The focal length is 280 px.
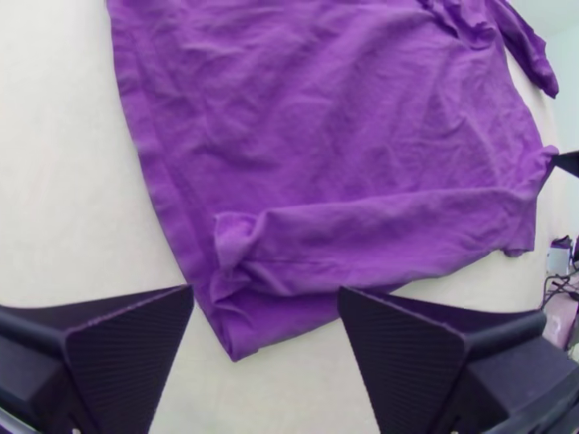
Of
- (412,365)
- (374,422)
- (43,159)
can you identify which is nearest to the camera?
(412,365)

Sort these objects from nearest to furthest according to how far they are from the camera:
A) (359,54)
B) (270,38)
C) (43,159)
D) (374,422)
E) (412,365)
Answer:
(412,365) < (43,159) < (270,38) < (359,54) < (374,422)

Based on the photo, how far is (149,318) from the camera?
6.8cm

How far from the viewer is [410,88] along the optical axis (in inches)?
8.96

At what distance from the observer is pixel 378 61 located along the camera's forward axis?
21.6 centimetres

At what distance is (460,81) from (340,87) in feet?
0.602

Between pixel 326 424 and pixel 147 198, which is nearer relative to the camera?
pixel 147 198

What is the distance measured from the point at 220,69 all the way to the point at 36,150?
5.73 inches

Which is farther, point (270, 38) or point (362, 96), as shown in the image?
point (362, 96)

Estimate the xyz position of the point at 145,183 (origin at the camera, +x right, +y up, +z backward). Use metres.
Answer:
(-0.091, 0.022, -0.159)

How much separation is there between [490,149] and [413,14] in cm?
18.2

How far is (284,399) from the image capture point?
0.626ft

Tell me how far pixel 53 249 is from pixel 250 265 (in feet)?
0.452

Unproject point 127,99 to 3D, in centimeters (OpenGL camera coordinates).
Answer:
(-10.4, 7.8, -14.7)

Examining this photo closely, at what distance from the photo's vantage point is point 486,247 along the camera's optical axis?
0.256 m

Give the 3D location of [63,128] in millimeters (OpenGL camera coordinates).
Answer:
(-154, 63, -137)

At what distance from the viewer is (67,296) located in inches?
5.43

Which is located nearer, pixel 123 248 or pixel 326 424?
pixel 123 248

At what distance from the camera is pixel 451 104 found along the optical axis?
0.797ft

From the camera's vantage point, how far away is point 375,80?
0.215m

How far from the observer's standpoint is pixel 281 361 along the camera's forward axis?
7.47 inches

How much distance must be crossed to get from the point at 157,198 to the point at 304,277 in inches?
4.35
